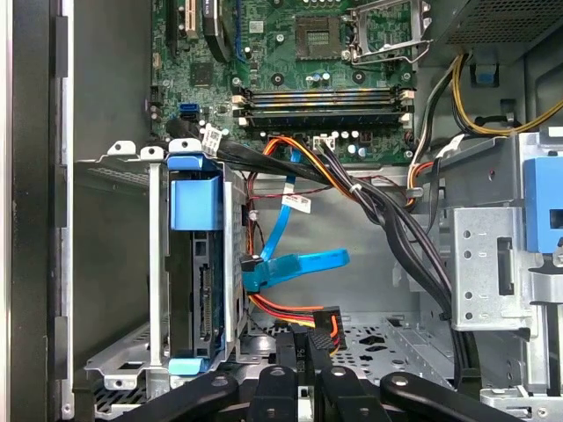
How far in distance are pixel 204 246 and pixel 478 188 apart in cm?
16.8

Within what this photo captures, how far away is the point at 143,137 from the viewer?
0.311 m

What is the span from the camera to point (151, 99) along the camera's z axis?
0.321m

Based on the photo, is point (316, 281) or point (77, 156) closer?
point (77, 156)

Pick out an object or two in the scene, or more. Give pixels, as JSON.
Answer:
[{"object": "power plug", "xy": [321, 326]}]

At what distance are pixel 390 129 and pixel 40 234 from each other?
0.279 m

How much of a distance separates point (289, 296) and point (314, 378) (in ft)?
0.706

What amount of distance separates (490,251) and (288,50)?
0.250 meters

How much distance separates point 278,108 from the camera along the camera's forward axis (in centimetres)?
31.6

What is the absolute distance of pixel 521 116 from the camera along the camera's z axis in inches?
12.69

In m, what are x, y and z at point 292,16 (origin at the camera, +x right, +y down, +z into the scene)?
(0.012, -0.187, 0.325)

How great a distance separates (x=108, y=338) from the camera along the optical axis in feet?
0.784

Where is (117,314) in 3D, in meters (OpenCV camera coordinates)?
(-0.120, 0.073, 0.256)

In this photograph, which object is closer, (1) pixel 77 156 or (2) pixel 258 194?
(1) pixel 77 156

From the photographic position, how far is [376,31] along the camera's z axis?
1.053 feet

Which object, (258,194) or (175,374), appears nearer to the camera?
(175,374)

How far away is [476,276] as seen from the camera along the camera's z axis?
0.170 meters

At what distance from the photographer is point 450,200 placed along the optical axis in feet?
0.825
